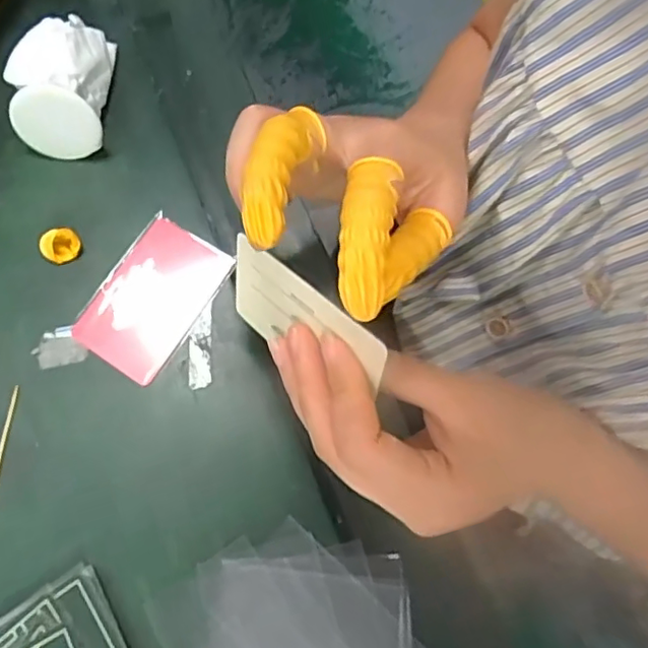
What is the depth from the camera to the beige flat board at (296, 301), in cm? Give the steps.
Opposite edges: (235, 272), (380, 386)
True span across the view ≈ 7.9 cm
Apparent span = √((380 - 235)² + (386 - 272)²) = 184 px
Focal length ≈ 600 px
Distance = focal length × true span / apparent span = 600 × 7.9 / 184 = 25.8 cm
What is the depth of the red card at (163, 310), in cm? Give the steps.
Opposite edges: (197, 236), (107, 363)
True span across the view ≈ 8.8 cm
Apparent span = √((197 - 107)² + (363 - 236)²) = 156 px
Distance = focal length × true span / apparent span = 600 × 8.8 / 156 = 33.8 cm
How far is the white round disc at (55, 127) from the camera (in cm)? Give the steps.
Opposite edges: (10, 122), (101, 122)
True span across the view ≈ 5.4 cm
Apparent span = 101 - 10 = 91 px
Distance = focal length × true span / apparent span = 600 × 5.4 / 91 = 35.6 cm
